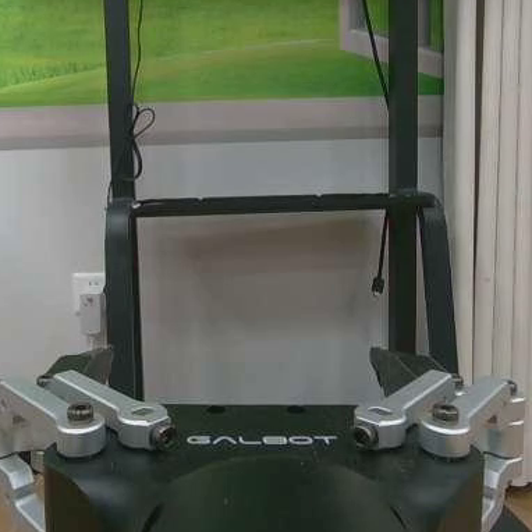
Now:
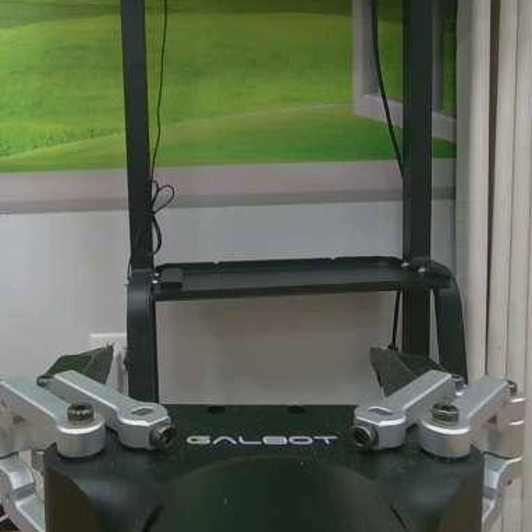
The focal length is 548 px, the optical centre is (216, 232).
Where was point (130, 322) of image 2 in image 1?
[107, 243]
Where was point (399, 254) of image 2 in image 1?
[385, 189]
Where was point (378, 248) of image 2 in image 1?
[364, 185]
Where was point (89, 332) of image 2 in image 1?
[72, 272]
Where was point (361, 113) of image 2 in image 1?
[347, 48]
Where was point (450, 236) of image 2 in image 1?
[438, 174]
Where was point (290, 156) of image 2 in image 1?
[275, 92]
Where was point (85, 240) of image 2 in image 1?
[67, 177]
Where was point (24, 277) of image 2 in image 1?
[5, 215]
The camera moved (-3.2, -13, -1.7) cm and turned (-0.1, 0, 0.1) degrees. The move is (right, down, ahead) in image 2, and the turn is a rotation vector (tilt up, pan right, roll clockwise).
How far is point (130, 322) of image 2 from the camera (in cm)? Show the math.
Match in image 1: (107, 243)
Lens distortion: small
Without the rotation = (107, 243) rotated by (0.1, 0, -0.1) degrees = (107, 242)
Disparity in y = 242 - 322 = -80 px
Pixels from centre = 242 - 232 = 10 px
Depth = (focal length * move down - pixels from centre * move ahead) / disparity = (548 * (-13) - 10 * (-1.7)) / (-80) = (-7124 - (-17)) / (-80) = -7107 / (-80) = 88.8 cm
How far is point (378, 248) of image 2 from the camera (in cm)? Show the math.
Match in image 1: (364, 185)
Lens distortion: small
Without the rotation = (364, 185) rotated by (0.1, 0, -0.1) degrees = (364, 184)
Disparity in y = 184 - 248 = -64 px
Pixels from centre = 184 - 232 = -48 px
Depth = (focal length * move down - pixels from centre * move ahead) / disparity = (548 * (-13) - (-48) * (-1.7)) / (-64) = (-7124 - 81.6) / (-64) = -7205.6 / (-64) = 112.6 cm
